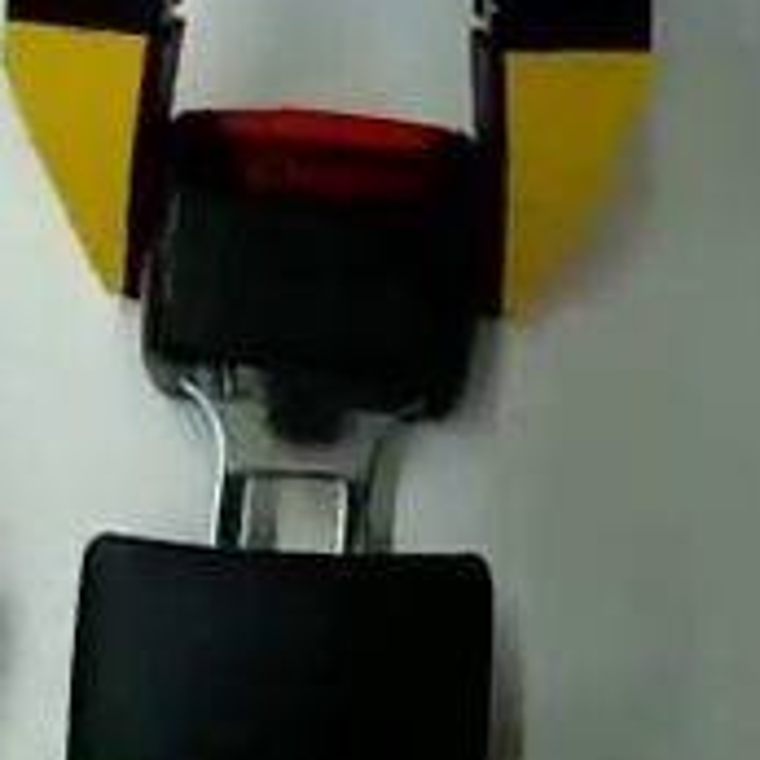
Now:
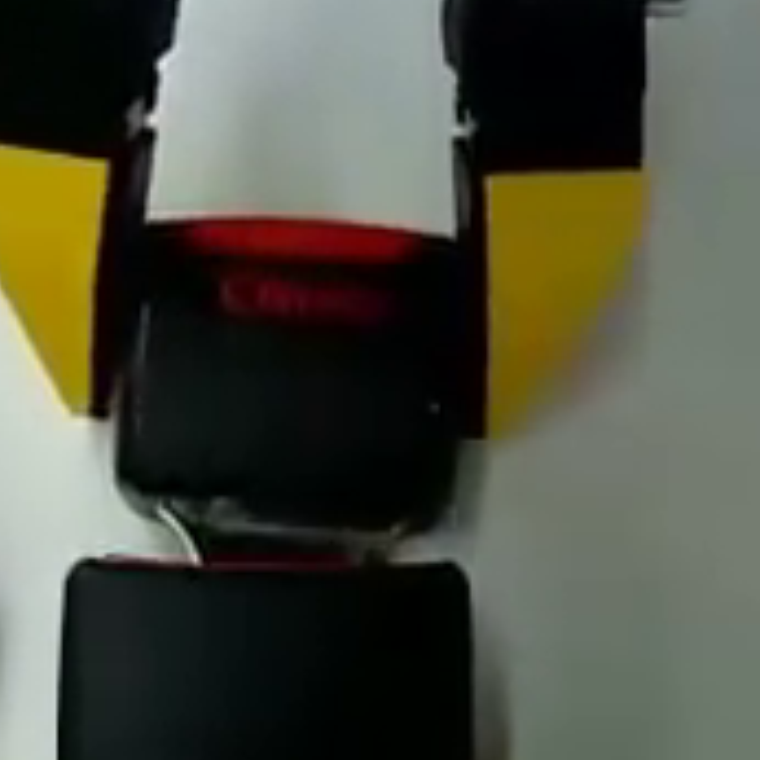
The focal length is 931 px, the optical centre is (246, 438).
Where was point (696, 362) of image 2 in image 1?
[714, 366]
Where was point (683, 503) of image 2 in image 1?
[696, 510]
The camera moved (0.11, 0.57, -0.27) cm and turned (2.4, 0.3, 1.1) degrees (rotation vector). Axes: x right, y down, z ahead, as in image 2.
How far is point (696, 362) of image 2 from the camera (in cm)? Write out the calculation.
Match in image 1: (714, 366)
Lens distortion: too large to triangulate
Depth ≈ 15.1 cm
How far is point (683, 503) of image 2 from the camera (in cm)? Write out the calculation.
Match in image 1: (696, 510)
Lens distortion: too large to triangulate
Depth ≈ 14.2 cm
